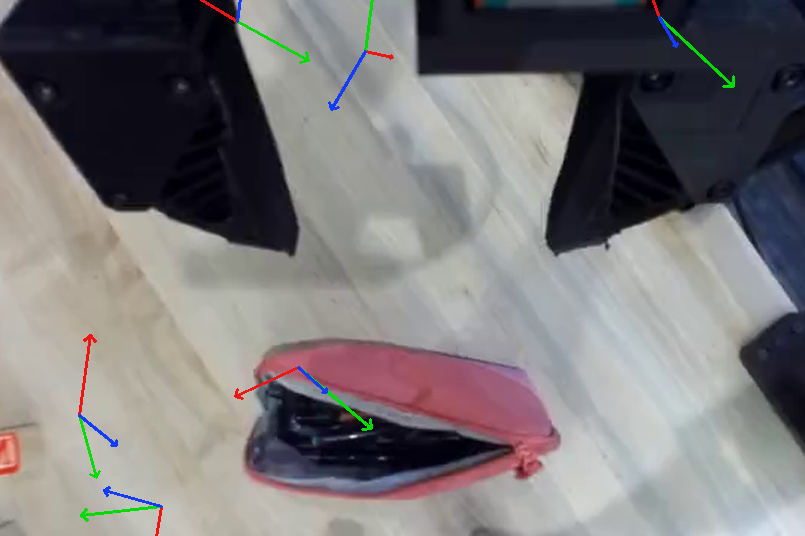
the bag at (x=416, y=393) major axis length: 219mm
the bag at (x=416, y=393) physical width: 106mm
